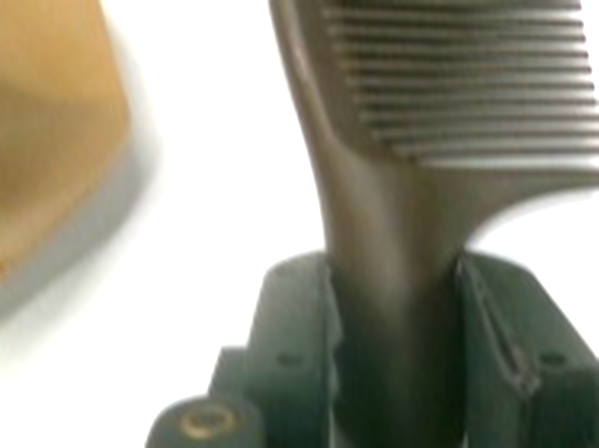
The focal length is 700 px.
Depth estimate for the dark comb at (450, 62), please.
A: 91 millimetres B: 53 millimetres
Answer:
A
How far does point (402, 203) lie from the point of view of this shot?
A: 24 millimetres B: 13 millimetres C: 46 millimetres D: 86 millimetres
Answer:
D
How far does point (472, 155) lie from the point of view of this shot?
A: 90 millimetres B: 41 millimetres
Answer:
A
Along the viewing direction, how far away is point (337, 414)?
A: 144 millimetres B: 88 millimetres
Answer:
B
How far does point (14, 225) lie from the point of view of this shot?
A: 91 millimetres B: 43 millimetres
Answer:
A
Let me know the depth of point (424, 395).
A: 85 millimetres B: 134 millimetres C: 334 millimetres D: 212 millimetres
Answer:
A
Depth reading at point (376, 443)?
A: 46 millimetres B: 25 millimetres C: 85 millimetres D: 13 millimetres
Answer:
C
